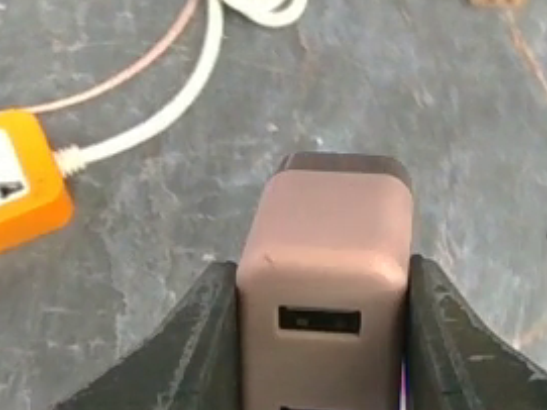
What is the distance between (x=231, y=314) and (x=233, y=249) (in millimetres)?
283

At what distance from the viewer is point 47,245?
0.40 meters

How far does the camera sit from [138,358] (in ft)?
0.34

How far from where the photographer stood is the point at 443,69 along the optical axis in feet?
1.47

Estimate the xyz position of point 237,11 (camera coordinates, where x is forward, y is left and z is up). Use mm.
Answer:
(454, 18, 101)

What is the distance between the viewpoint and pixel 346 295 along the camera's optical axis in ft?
0.41

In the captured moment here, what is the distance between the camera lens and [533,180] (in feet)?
1.41

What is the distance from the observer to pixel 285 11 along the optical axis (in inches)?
17.73

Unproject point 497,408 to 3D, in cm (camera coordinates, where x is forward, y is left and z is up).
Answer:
(8.5, -2.2, -2.0)

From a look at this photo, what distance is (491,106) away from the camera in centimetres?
44.3

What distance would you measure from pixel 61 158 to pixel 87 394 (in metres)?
0.32

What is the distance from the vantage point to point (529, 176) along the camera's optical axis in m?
0.43

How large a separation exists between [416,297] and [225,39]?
1.120 ft

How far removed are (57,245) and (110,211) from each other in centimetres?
2.8

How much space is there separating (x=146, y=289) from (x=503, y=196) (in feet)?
0.58

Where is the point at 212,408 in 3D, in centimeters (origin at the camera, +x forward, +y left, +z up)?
(9.4, 0.6, -2.2)

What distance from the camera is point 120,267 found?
1.312 feet

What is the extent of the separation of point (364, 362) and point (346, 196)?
0.091ft
